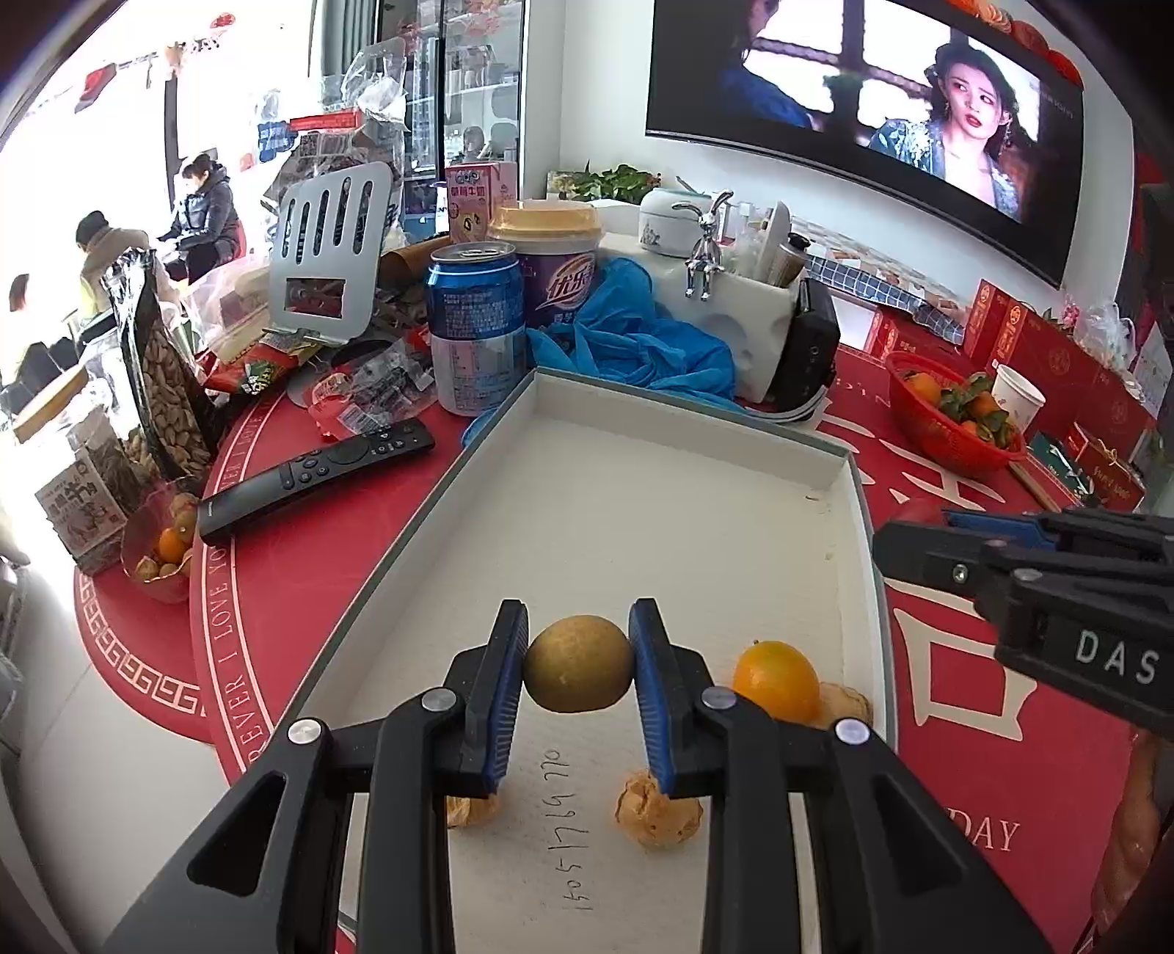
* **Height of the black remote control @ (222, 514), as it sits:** 2.1 cm
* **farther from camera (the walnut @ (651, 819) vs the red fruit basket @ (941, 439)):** the red fruit basket
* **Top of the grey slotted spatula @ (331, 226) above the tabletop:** 16.5 cm
